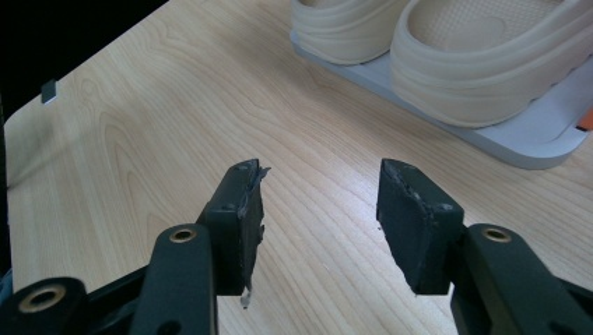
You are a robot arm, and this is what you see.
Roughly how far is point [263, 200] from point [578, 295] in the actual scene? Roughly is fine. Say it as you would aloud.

eighteen centimetres

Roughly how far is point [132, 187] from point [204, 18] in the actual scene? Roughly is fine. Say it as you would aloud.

twenty-four centimetres

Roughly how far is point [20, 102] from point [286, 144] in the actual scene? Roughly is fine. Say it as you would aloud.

forty-five centimetres

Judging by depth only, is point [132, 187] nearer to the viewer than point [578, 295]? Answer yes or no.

no

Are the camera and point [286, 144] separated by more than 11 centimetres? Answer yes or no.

yes

